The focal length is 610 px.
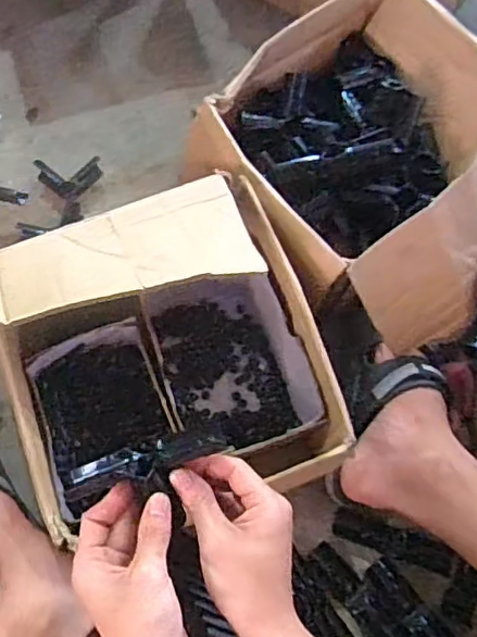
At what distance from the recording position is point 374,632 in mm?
629

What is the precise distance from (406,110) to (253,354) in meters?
0.356

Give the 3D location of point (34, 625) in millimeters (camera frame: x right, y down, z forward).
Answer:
(-178, 269, 492)

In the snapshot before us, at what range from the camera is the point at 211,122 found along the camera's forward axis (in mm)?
714

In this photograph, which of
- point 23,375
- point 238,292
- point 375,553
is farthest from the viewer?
point 238,292

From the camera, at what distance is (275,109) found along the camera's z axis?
0.793 meters

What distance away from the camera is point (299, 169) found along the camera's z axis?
2.438 feet

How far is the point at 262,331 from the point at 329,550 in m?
0.258

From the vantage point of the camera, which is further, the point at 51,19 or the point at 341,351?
the point at 51,19

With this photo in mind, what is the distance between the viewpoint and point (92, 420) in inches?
24.31

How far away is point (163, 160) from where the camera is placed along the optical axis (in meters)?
0.832

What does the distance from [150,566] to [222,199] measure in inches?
15.49

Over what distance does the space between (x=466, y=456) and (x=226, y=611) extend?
0.309m

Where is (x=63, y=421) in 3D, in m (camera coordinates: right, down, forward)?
(-0.182, 0.107, 0.605)

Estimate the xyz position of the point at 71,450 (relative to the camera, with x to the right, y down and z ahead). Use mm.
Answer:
(-171, 135, 594)

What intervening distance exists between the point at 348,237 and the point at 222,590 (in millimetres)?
476

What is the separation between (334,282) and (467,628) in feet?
1.252

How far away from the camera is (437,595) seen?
2.134 ft

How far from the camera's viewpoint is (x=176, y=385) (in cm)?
70.6

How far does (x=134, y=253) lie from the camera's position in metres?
0.598

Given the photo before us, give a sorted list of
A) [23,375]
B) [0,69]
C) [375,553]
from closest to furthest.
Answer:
1. [23,375]
2. [375,553]
3. [0,69]

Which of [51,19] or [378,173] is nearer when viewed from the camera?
[378,173]
